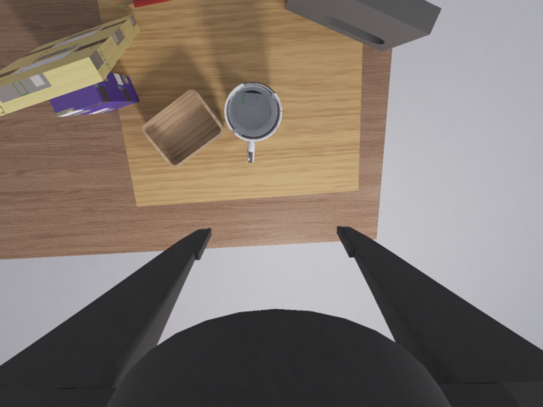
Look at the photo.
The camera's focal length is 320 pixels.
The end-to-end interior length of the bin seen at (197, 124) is 10.0 cm.
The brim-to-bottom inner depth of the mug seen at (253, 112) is 9.2 cm.
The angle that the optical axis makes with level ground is 72 deg.
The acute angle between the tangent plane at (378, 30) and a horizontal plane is 90 deg.
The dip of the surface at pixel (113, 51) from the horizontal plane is 90 deg.
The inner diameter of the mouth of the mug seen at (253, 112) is 7.8 cm.
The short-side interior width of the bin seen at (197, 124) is 7.5 cm.
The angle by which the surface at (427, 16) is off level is 0 deg.
